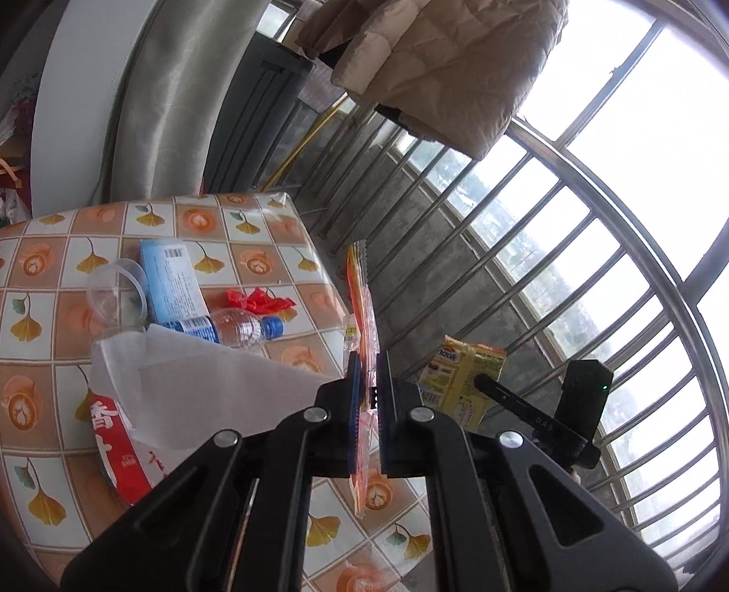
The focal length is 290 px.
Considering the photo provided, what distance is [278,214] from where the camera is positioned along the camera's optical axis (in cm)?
59.6

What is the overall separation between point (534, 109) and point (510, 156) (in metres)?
0.374

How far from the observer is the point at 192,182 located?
688 mm

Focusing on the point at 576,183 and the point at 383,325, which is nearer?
the point at 576,183

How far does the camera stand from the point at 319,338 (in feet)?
1.422

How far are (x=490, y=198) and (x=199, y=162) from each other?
3.053 feet

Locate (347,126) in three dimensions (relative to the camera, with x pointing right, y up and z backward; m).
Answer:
(-0.102, 0.975, -1.446)

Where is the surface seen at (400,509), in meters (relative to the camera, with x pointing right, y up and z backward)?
(0.046, -0.282, -0.301)

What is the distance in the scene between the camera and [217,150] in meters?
0.712

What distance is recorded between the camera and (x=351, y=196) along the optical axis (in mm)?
1434

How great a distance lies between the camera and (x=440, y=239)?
109.8 cm

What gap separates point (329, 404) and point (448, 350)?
24.6 cm

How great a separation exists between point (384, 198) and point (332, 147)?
0.562 m

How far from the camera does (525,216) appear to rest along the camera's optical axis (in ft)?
2.587

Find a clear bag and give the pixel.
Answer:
(362, 291)

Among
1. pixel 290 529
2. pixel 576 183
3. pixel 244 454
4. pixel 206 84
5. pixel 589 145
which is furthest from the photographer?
pixel 589 145

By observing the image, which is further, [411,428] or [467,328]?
[467,328]

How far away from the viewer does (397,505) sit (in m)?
0.302
